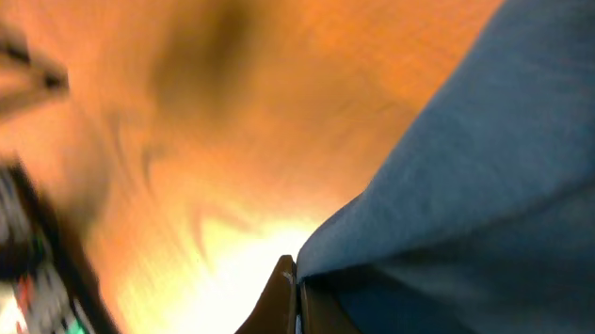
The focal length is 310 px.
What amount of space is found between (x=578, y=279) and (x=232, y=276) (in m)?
0.278

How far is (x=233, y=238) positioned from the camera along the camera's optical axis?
0.310 meters

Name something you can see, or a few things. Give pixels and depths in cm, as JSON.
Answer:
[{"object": "navy garment", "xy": [487, 187], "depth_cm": 23.9}]

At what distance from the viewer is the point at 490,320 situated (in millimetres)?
224

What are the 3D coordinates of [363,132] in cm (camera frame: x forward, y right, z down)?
(28.5, 6.2, -3.2)

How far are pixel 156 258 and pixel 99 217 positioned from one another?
113 millimetres

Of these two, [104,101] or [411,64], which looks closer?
[411,64]

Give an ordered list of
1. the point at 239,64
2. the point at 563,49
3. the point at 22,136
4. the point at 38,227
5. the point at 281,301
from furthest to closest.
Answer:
the point at 22,136 → the point at 38,227 → the point at 239,64 → the point at 563,49 → the point at 281,301

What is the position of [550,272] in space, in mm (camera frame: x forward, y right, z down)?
(219, 182, 76)

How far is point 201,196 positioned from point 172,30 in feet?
0.786

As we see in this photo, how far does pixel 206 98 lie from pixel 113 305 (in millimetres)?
264

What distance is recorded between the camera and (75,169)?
423 mm

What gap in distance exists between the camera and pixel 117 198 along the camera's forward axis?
1.253ft

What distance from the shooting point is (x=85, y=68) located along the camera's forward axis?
1.529 ft

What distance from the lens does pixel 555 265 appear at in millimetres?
219

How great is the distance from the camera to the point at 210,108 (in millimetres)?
357

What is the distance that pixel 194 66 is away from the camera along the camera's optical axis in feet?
1.250

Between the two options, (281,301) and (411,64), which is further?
(411,64)
